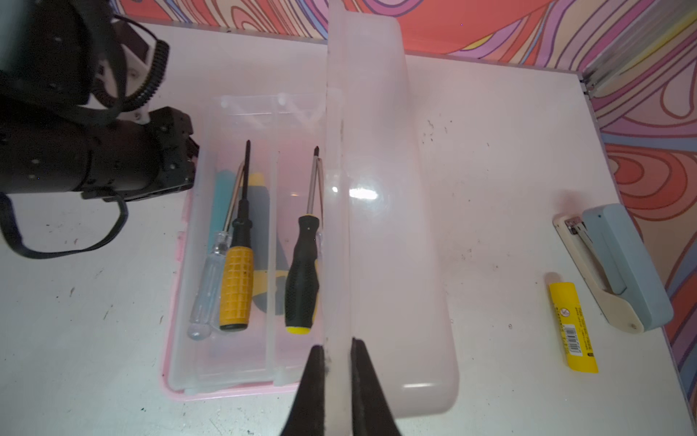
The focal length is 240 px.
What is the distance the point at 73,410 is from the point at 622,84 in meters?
0.973

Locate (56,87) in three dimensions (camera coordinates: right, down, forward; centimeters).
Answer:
(-15.4, -6.8, 13.5)

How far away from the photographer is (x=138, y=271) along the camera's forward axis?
32.3 cm

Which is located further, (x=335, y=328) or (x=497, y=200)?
(x=497, y=200)

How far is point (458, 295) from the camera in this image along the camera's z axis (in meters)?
0.330

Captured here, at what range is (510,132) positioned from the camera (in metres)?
0.427

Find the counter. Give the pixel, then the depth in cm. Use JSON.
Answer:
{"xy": [509, 170], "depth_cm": 40.1}

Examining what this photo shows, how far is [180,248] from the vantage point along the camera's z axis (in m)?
0.332

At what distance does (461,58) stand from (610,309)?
463mm

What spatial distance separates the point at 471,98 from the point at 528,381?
0.423m

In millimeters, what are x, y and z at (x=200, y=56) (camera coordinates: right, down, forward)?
(-252, -282, 458)

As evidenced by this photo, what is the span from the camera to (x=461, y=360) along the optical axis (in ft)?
0.995

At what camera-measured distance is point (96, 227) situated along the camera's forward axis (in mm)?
340

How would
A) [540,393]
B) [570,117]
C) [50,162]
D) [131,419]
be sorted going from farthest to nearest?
[570,117] → [540,393] → [131,419] → [50,162]

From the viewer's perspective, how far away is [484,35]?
1.554ft

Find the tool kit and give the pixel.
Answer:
(226, 393)

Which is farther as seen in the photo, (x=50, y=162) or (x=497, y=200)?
(x=497, y=200)

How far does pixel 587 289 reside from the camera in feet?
1.115

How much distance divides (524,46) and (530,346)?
51.8 cm
